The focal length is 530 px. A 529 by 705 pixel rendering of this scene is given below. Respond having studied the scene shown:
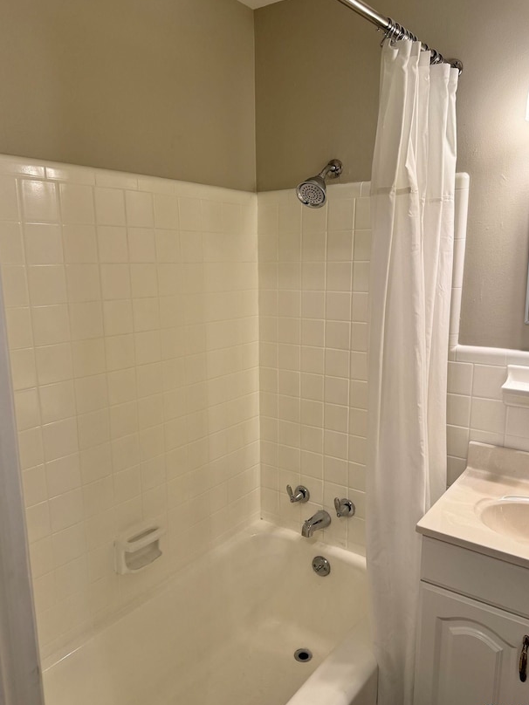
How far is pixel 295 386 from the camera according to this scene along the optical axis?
2.14 meters

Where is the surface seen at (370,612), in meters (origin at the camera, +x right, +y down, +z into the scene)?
(0.32, 0.78, 1.57)

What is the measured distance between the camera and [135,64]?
1615mm

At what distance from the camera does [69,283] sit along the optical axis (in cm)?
148

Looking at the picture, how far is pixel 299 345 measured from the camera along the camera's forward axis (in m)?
2.10

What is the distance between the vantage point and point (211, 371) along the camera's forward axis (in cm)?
200

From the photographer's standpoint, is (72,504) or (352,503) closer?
(72,504)

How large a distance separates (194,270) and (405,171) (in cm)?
80

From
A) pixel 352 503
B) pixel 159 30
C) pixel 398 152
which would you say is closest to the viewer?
pixel 398 152

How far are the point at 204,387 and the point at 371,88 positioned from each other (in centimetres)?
120

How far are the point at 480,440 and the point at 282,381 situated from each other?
80 cm

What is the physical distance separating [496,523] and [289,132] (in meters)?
1.53

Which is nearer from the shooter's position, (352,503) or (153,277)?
(153,277)

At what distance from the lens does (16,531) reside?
2.05 feet

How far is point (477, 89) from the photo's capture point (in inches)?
62.4

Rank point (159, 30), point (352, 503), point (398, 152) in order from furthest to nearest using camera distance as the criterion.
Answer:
point (352, 503) > point (159, 30) > point (398, 152)

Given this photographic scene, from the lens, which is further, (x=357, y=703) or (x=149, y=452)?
(x=149, y=452)

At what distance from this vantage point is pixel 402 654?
1554mm

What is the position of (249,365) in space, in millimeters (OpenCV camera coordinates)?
(-63, 53, 2189)

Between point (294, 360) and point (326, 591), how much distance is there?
0.91 m

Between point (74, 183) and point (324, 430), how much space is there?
1.25 metres

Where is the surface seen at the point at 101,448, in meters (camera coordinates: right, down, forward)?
(-0.50, 0.30, 1.62)

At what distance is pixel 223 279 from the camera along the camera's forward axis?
2008mm
